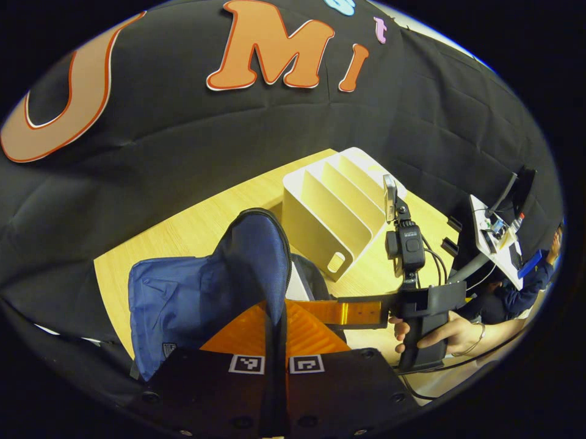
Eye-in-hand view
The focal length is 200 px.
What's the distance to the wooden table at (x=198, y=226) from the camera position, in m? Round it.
~0.54 meters
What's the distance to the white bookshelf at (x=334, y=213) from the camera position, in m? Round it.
~0.47 meters
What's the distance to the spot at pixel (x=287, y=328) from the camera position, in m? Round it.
~0.10 meters
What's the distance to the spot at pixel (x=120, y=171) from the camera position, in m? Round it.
~0.28 meters
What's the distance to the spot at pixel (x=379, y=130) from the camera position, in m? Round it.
~1.02 meters
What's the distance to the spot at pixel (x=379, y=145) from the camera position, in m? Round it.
~1.13 meters
